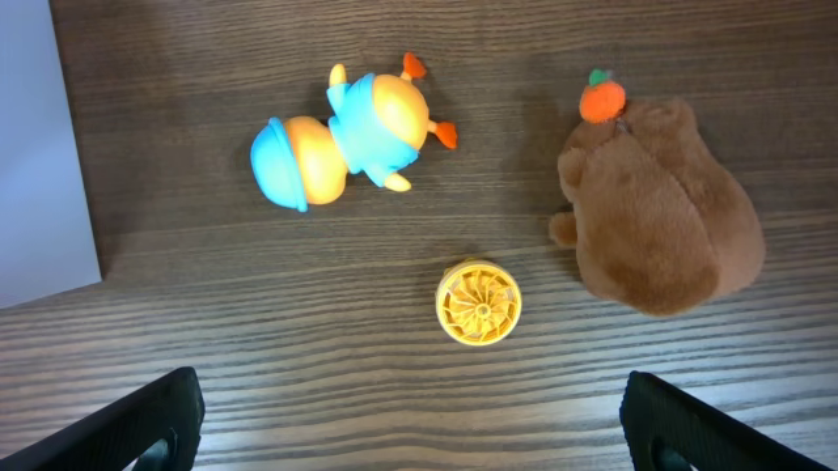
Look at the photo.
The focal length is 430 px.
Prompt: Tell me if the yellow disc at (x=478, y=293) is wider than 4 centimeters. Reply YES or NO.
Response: YES.

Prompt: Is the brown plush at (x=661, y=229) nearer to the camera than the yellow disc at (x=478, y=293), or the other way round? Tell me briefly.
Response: The brown plush is nearer.

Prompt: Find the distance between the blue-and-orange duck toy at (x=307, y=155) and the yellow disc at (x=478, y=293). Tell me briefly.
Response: It comes to 12.5 centimeters.

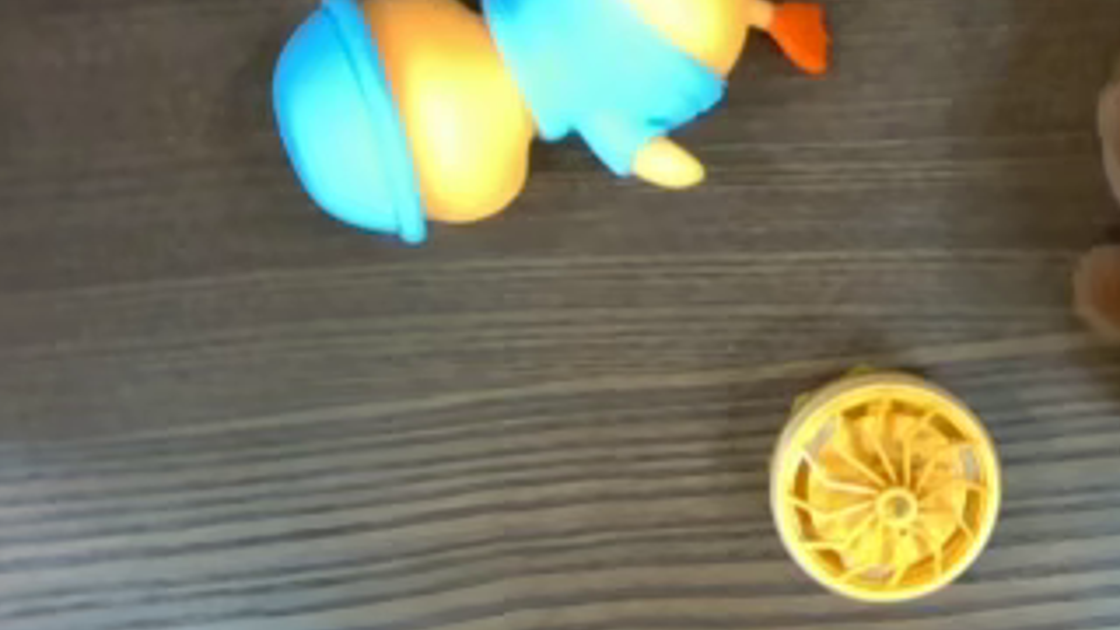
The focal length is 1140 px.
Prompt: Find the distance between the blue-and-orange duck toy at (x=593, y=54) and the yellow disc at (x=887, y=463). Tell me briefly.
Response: It comes to 10.8 centimeters.

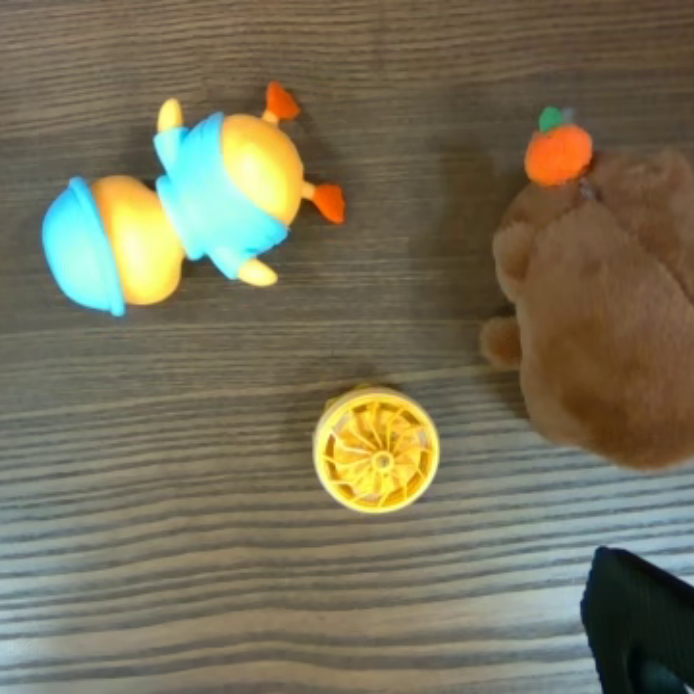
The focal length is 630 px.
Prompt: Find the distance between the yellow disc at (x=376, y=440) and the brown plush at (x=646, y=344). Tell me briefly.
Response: It comes to 10.3 centimeters.

